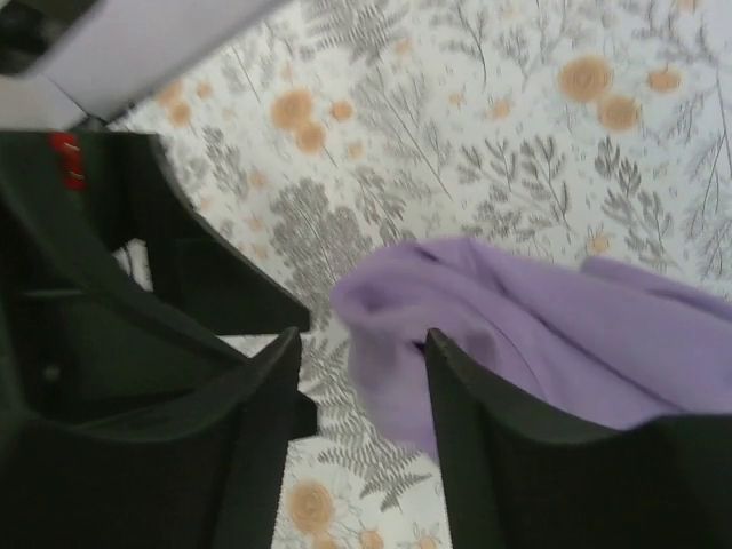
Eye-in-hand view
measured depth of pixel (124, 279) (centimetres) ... 12.5
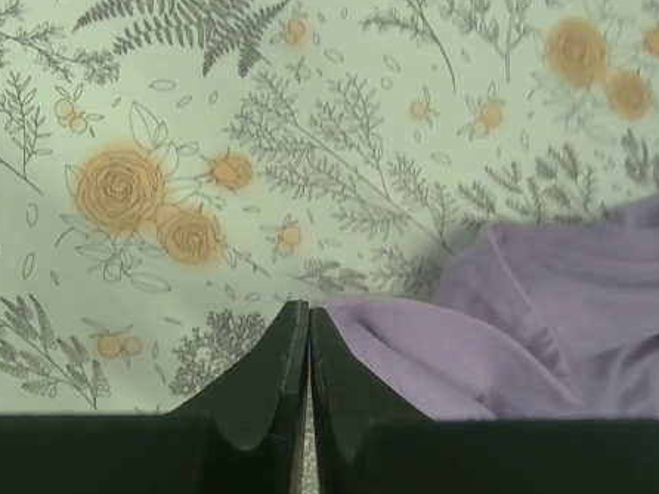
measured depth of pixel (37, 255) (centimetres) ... 27.8
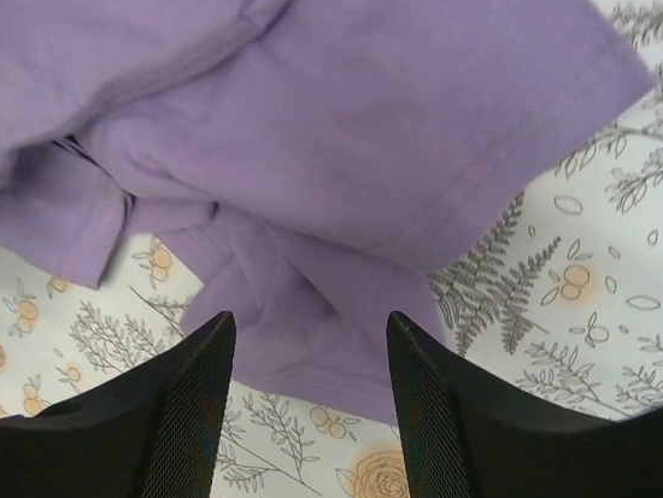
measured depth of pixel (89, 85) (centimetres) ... 16.4
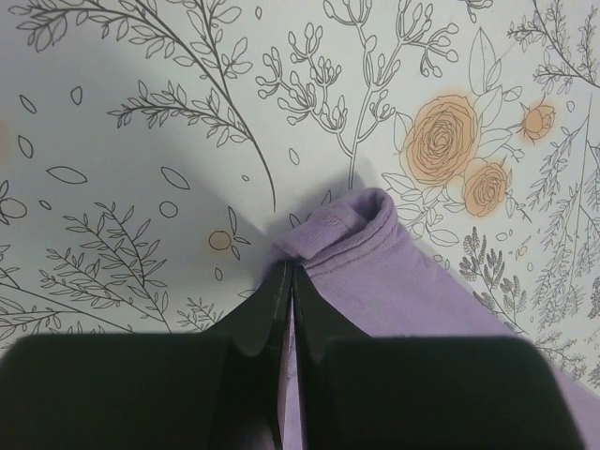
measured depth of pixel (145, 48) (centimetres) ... 10.6
